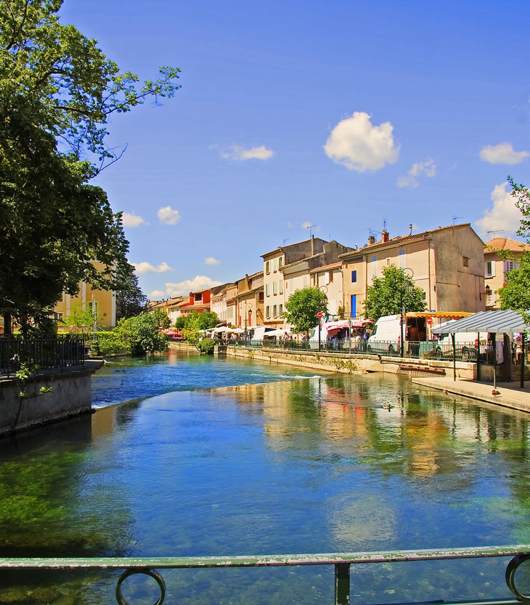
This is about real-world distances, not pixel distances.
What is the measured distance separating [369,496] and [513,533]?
238 centimetres

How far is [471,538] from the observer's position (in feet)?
23.7

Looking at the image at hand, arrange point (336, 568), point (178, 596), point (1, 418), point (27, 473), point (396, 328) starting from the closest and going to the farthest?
1. point (336, 568)
2. point (178, 596)
3. point (27, 473)
4. point (1, 418)
5. point (396, 328)

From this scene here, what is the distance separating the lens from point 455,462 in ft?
37.3

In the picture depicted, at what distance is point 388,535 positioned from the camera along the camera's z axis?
742cm

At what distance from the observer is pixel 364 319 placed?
46531mm

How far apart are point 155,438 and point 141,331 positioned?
4795cm

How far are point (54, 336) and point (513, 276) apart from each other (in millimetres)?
15748

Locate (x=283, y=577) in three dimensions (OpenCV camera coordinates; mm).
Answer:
(213, 3188, 6332)

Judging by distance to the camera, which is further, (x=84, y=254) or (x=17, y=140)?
(x=84, y=254)

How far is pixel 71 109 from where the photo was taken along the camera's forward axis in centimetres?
1389

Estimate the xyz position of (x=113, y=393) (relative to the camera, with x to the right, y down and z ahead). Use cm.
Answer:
(-727, 434, 2611)

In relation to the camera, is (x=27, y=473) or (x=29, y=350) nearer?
(x=27, y=473)

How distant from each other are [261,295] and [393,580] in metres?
68.9

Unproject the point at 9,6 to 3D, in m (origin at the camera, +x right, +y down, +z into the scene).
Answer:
(-5.68, -6.57, 12.10)

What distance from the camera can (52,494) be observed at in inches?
367

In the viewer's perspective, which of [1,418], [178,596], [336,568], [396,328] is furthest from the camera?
[396,328]

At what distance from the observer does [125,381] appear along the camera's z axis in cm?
3241

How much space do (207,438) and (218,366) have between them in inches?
1229

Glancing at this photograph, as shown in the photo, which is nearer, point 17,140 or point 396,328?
point 17,140

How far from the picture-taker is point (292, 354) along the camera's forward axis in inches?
1841

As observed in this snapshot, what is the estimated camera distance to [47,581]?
618 cm

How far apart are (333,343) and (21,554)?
1428 inches
